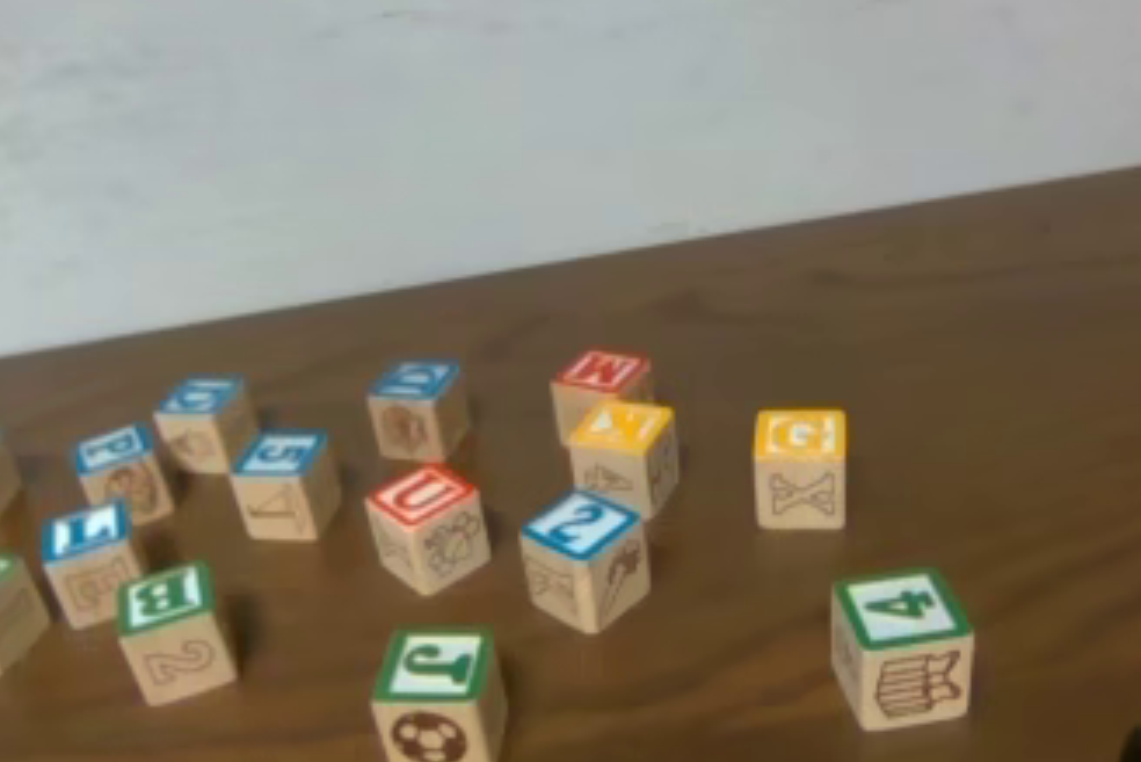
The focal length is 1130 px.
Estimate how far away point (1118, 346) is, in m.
0.462
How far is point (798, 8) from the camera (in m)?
0.560
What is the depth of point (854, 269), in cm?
56.1
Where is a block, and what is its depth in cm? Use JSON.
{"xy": [906, 645], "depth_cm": 29.8}
